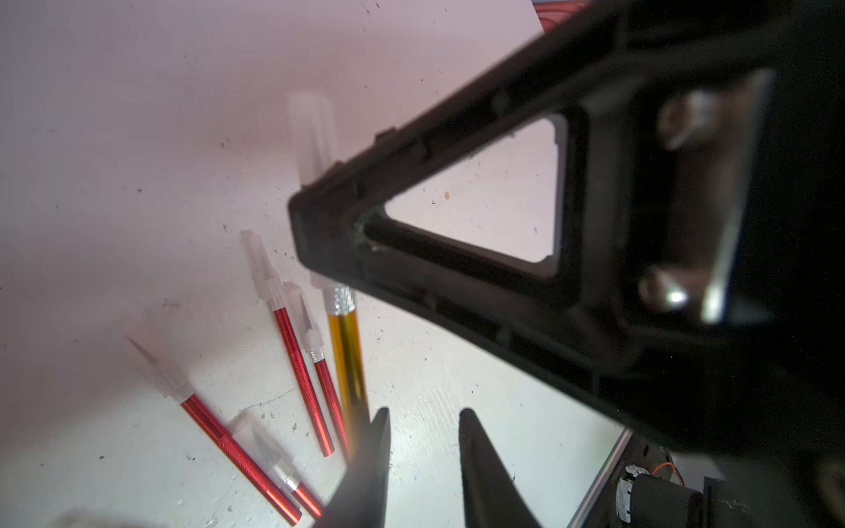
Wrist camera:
**Is the cap located at column 163, row 372 on the left or right of the gripper as seen in the photo? Tell me briefly.**
From what I can see, left.

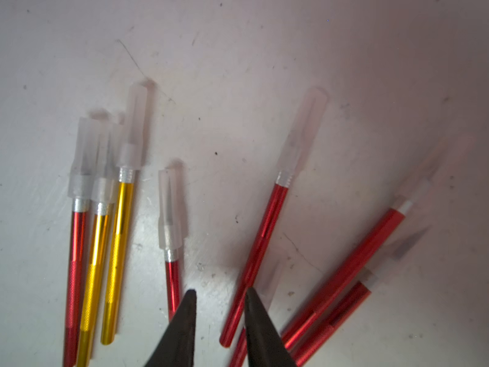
**Is the whitish protective cap located at column 88, row 127 on the left or right of the gripper as seen in the photo? Tell me briefly.**
From what I can see, left.

